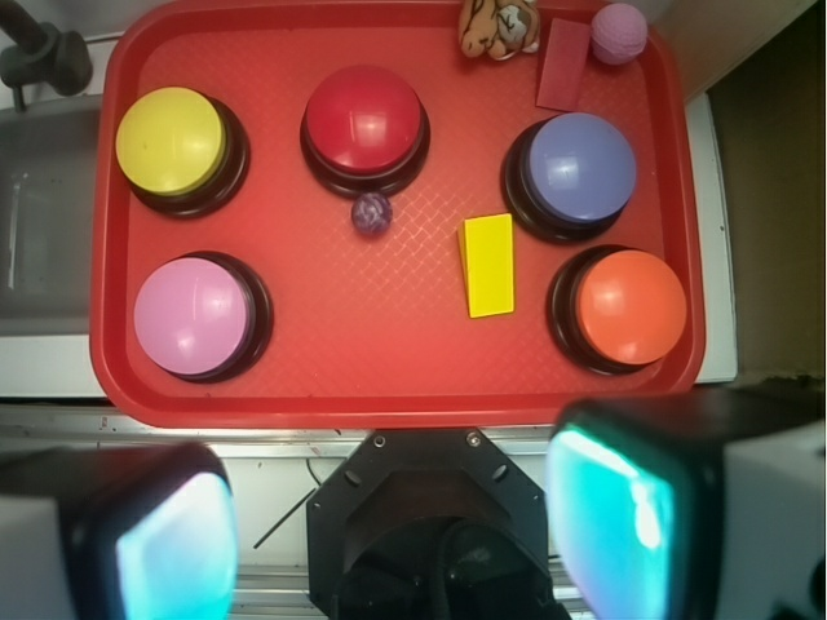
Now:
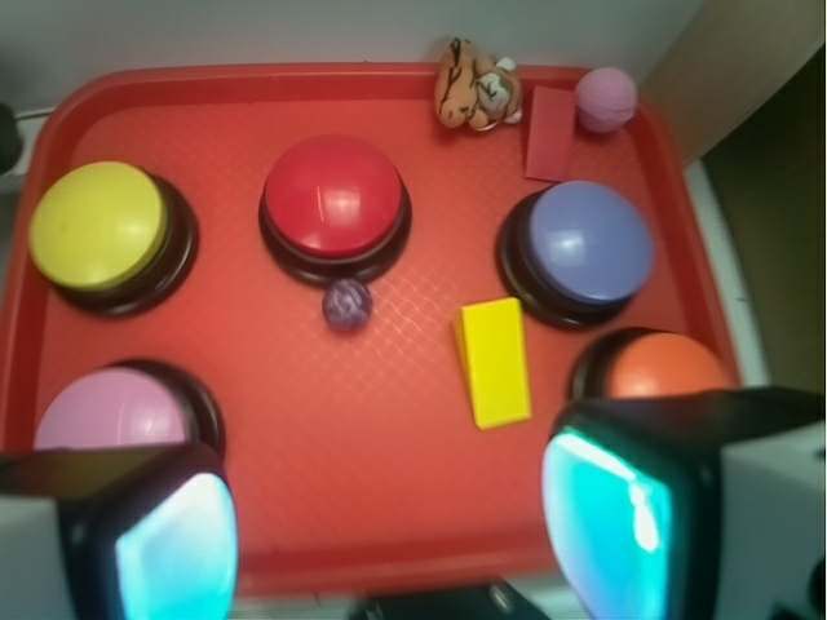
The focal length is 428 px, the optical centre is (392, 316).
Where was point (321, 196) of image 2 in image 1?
[352, 120]
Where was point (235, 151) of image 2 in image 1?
[279, 75]
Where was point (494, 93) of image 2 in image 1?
[512, 26]
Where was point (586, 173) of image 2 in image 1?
[593, 103]
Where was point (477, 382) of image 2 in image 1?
[473, 282]
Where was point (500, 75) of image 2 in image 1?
[520, 7]
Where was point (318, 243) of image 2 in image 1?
[349, 161]
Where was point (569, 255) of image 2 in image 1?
[562, 179]
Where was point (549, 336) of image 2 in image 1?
[539, 248]
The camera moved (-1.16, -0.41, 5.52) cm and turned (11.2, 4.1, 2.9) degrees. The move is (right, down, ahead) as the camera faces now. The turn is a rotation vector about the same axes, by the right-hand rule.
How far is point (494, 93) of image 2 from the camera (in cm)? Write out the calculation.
Same point in image 1: (512, 26)
Lens distortion: too large to triangulate
Depth by eye ≈ 24.9 cm
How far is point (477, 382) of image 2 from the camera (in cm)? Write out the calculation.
Same point in image 1: (473, 282)
Lens distortion: small
Corrected for the turn = (473, 282) rotated by (-11.2, -4.1, -2.9) degrees = (442, 363)
Parallax in x = 442 - 477 = -35 px
Pixels from centre = 442 - 392 = 50 px
Depth = (focal length * move right - pixels from centre * move ahead) / parallax = (428 * (-1.16) - 50 * 5.52) / (-35) = (-496.48 - 276) / (-35) = -772.48 / (-35) = 22.1 cm
